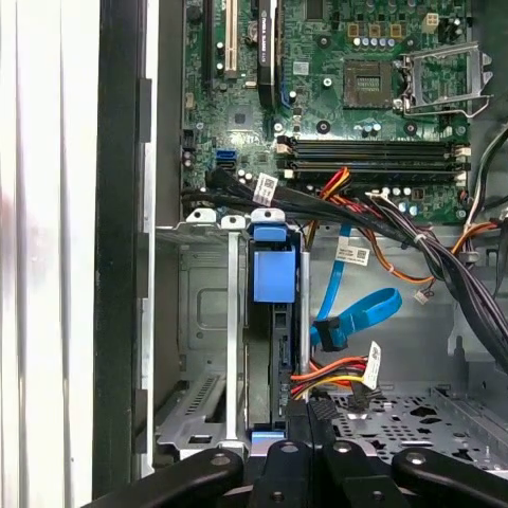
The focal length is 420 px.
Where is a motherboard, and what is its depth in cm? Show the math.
Position in the image: (306, 89)
Edges: (184, 106), (467, 112)
Size in pixels = sqrt((467 - 184)^2 + (112 - 106)^2) = 283 px
Real size: about 23.3 cm
Distance = focal length * real size / size in pixels = 420 * 23.3 / 283 = 34.6 cm
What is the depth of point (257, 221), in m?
0.215
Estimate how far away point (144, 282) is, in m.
0.204
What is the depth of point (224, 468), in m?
0.105
